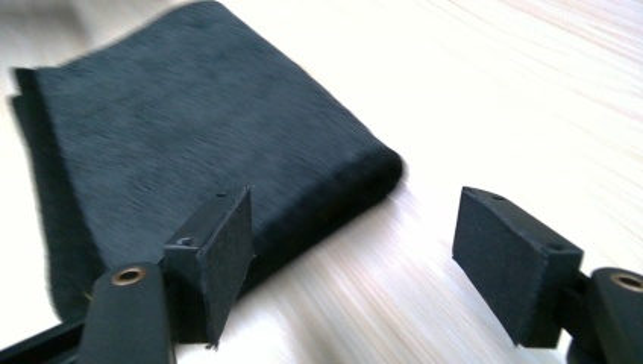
Which is farther out, pixel (328, 337) or pixel (332, 100)?
[a] pixel (332, 100)
[b] pixel (328, 337)
Answer: a
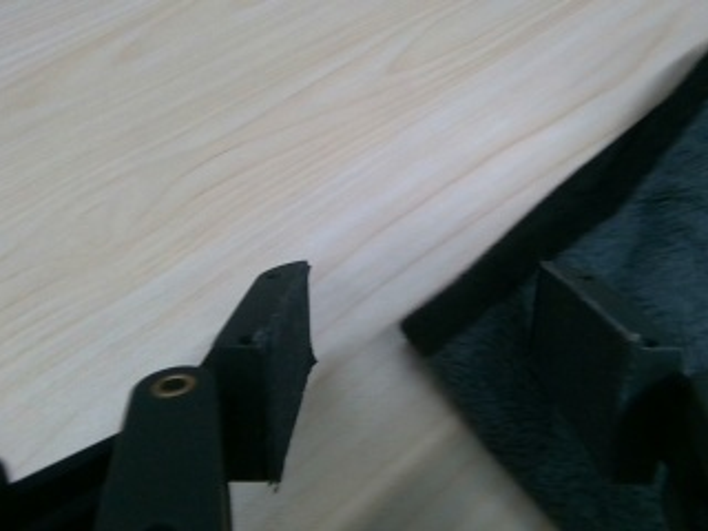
Which is farther out, pixel (324, 142) or pixel (658, 456)?
[a] pixel (324, 142)
[b] pixel (658, 456)
Answer: a
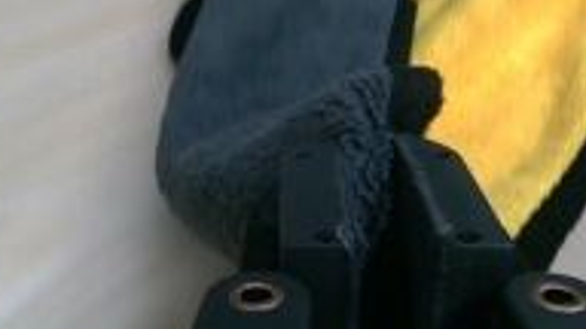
Which is farther out, pixel (22, 169) or pixel (279, 269)?
[a] pixel (279, 269)
[b] pixel (22, 169)
Answer: b
